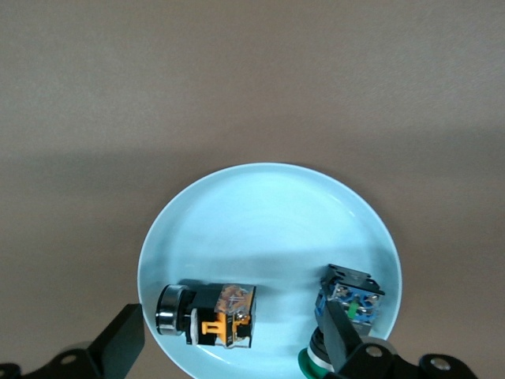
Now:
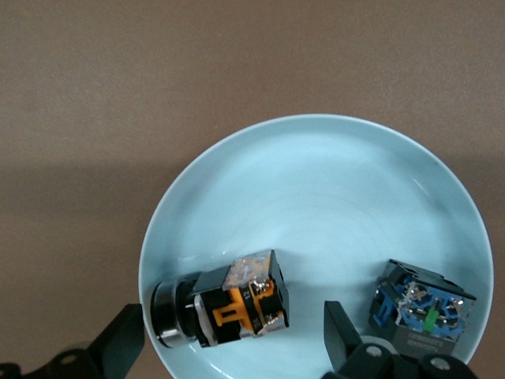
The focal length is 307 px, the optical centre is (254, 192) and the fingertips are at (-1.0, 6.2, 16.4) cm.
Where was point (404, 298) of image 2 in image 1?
[332, 295]
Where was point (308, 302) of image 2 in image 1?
[269, 297]
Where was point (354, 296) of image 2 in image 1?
[303, 292]
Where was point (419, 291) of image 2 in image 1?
[343, 290]
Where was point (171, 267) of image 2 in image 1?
[164, 266]
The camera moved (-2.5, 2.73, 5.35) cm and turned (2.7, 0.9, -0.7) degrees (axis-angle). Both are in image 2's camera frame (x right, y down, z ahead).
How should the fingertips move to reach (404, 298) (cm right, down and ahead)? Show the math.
Same point in image 1: (332, 295)
Lens distortion: small
With the camera's turn undone = (332, 295) rotated by (-2.7, -0.9, 0.7) degrees = (327, 312)
Disparity in x = 327 - 404 = -77 px
Pixels from centre = 327 - 254 = 73 px
Depth = (focal length · move right - pixels from centre · move ahead) / disparity = (307 · (-2.5) - 73 · 5.35) / (-77) = (-767.5 - 390.55) / (-77) = -1158.05 / (-77) = 15.0 cm
Right of the camera = (x - centre x) · depth / focal length = (404 - 254) · 15.0 / 307 = 7.3 cm
Down from the camera = (y - centre y) · depth / focal length = (298 - 192) · 15.0 / 307 = 5.2 cm
Offset = (right, down, depth) - fingertips = (7.3, 5.2, 15.0) - (-1.0, 6.2, 16.4) = (8.3, -1.0, -1.4) cm
Would the fingertips close on that exact spot? no
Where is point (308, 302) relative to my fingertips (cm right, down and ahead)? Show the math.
Same point in image 1: (269, 297)
Lens distortion: small
With the camera's turn undone = (269, 297) rotated by (-2.7, -0.9, 0.7) degrees = (263, 314)
Disparity in x = 263 - 308 = -45 px
Pixels from centre = 263 - 254 = 9 px
Depth = (focal length · move right - pixels from centre · move ahead) / disparity = (307 · (-2.5) - 9 · 5.35) / (-45) = (-767.5 - 48.15) / (-45) = -815.65 / (-45) = 18.1 cm
Right of the camera = (x - centre x) · depth / focal length = (308 - 254) · 18.1 / 307 = 3.2 cm
Down from the camera = (y - centre y) · depth / focal length = (302 - 192) · 18.1 / 307 = 6.5 cm
Offset = (right, down, depth) - fingertips = (3.2, 6.5, 18.1) - (-1.0, 6.2, 16.4) = (4.2, 0.3, 1.7) cm
Would the fingertips close on that exact spot? no
